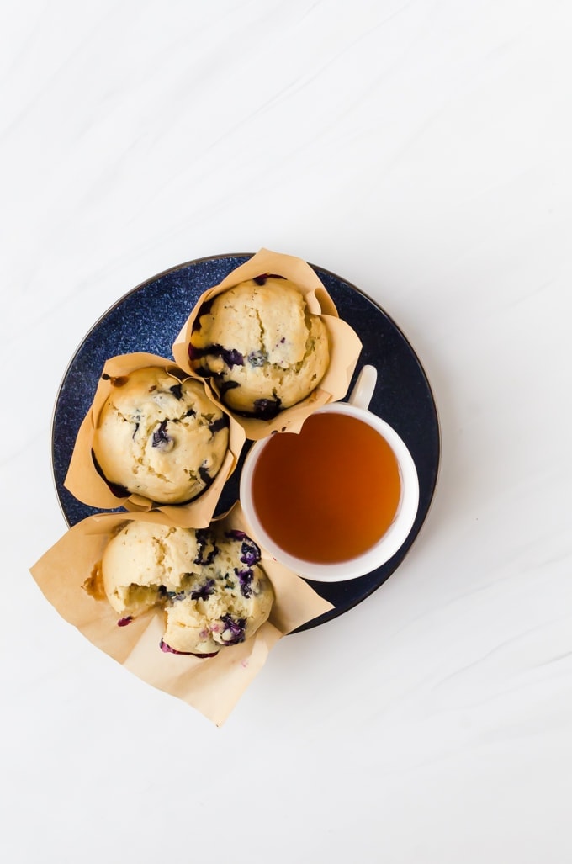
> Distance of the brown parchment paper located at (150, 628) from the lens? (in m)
Roughly 0.579 meters.
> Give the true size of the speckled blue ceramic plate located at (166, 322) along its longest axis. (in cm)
It's about 19.2 centimeters long.
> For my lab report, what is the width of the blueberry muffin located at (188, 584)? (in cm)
I'd say 8.6 centimeters.
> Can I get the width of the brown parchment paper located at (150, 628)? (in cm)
The brown parchment paper located at (150, 628): about 12.5 centimeters.
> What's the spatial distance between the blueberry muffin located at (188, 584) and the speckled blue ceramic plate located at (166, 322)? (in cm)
Straight line: 13.6 centimeters.
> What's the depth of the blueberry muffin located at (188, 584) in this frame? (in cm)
56.6 centimeters or so.
